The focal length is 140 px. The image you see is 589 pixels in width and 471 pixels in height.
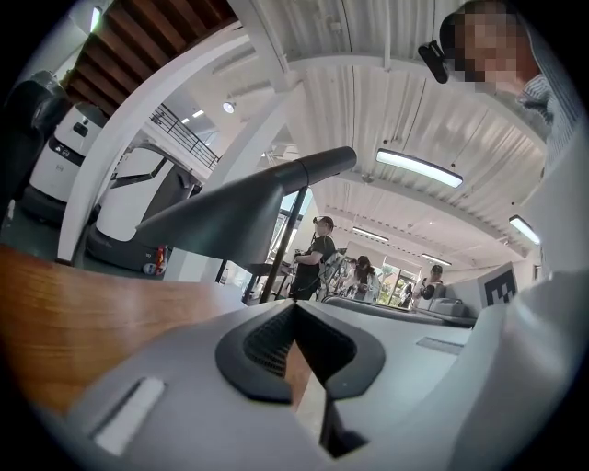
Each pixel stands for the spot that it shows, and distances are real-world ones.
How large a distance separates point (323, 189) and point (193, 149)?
604.1 centimetres

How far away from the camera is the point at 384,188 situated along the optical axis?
216.6 cm

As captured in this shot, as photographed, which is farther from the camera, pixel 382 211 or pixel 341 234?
pixel 341 234

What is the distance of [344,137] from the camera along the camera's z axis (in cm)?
178.9

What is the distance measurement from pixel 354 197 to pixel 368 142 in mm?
1652

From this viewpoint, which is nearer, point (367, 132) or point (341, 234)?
point (367, 132)

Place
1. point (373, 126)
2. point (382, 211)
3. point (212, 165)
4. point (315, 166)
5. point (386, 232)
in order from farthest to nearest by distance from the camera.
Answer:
point (212, 165) → point (386, 232) → point (382, 211) → point (373, 126) → point (315, 166)

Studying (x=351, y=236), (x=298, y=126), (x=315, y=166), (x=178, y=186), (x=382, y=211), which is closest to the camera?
(x=315, y=166)

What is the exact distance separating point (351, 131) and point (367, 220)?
2911 mm

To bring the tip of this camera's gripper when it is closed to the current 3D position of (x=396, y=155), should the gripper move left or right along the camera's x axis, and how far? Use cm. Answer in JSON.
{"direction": "right", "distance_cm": 122.8}

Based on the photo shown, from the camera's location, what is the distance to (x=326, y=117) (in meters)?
1.581

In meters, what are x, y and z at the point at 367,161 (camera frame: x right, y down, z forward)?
(1.240, -1.211, 2.009)

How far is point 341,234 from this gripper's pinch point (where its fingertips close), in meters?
5.318

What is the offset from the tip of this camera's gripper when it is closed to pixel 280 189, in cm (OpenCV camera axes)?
(-2.4, -10.9, 5.6)

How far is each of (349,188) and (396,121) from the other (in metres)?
1.829

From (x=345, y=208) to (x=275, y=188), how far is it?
4.148 meters

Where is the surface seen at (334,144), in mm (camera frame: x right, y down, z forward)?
(676, -1462, 2007)

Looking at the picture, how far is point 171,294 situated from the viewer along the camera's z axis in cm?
38.5

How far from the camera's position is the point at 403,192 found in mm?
2038

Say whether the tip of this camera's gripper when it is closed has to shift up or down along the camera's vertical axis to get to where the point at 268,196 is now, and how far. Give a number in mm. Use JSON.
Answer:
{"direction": "up", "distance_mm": 95}

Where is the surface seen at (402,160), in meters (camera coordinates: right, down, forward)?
(1.331, -0.895, 1.321)

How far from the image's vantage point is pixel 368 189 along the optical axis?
266.6cm

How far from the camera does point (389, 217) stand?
3241 mm

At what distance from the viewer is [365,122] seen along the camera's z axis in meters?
1.398

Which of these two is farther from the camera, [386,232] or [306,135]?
[386,232]

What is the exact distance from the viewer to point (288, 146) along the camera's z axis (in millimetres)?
5835

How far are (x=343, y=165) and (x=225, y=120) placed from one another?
7564 mm
